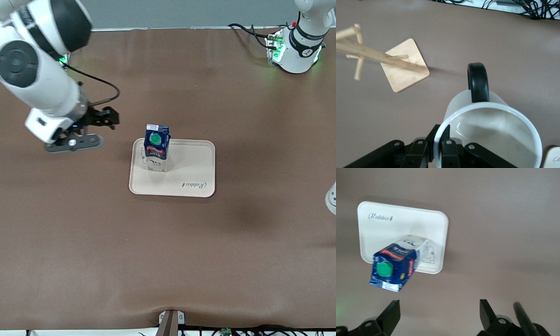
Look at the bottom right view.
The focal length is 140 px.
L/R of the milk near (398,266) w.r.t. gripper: Left.
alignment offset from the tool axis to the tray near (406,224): Left by 13.0 cm and up by 11.9 cm.
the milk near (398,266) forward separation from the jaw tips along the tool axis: 12.9 cm.
